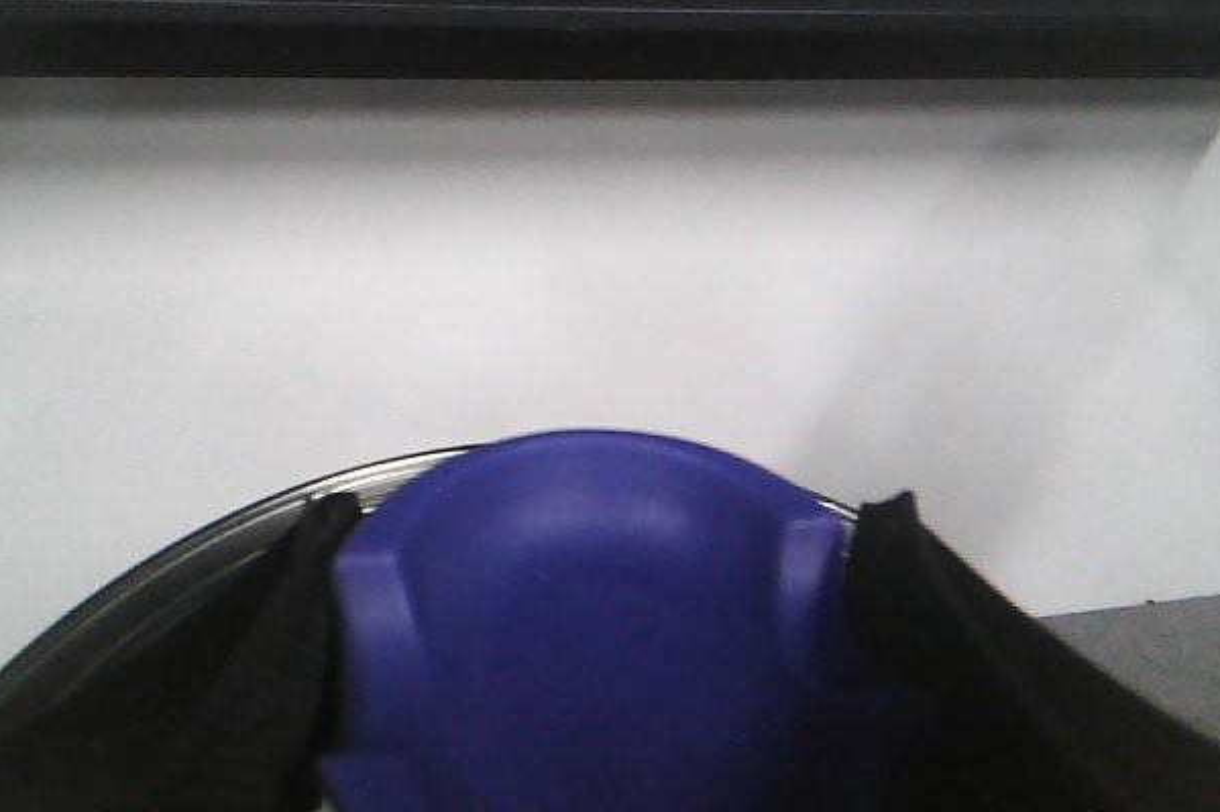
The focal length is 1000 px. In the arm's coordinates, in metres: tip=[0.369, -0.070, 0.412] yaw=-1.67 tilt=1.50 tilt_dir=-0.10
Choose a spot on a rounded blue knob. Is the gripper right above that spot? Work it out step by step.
Rounded blue knob: at (597, 631)
Going straight down, the gripper lands at: (612, 568)
Offset right in the picture ≈ -0.002 m
Offset up in the picture ≈ -0.008 m
Picture right, in the arm's axes = (cos(yaw), sin(yaw)) = (cos(-1.67), sin(-1.67)) = (-0.099, -0.995)
Picture up, in the arm's axes = (-sin(yaw), cos(yaw)) = (0.995, -0.099)
Move = offset right * picture right + offset up * picture up = -0.002 * (-0.099, -0.995) + (-0.008) * (0.995, -0.099) = (-0.008, 0.003) m
Target = tip + move = (0.369, -0.070) + (-0.008, 0.003) = (0.361, -0.067) m
Length of the move = sqrt((-0.008)^2 + 0.003^2) = 0.009 m
Lined up (within 0.02 m)? 0.009 < 0.02, so yes
